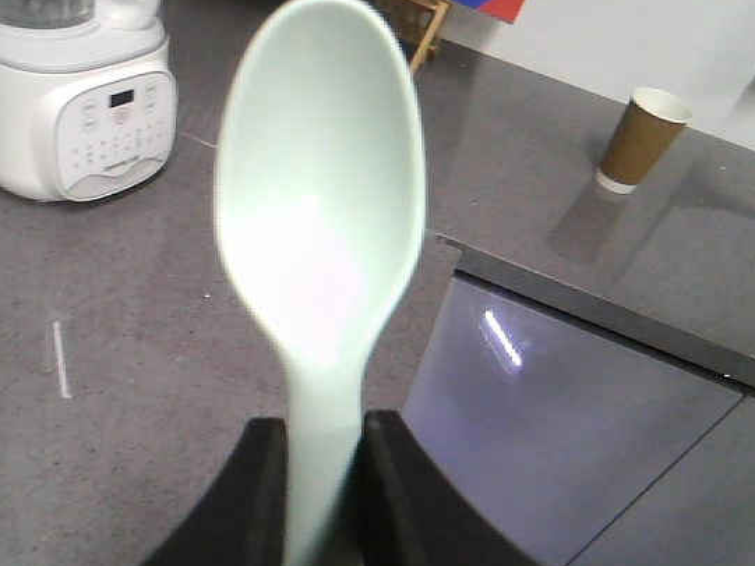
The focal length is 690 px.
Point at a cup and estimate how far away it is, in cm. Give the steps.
Location: (656, 116)
Opposite edges: (616, 130), (663, 153)
Apparent size = sqrt((663 - 616)**2 + (153 - 130)**2) = 52 px
Physical size ~ 6.9 cm
Depth = focal length * physical size / apparent size = 690 * 6.9 / 52 = 91.6 cm
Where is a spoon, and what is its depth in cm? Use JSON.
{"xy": [321, 151], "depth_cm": 14.6}
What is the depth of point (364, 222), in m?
0.144
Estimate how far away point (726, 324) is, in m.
0.830
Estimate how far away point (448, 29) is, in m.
1.267
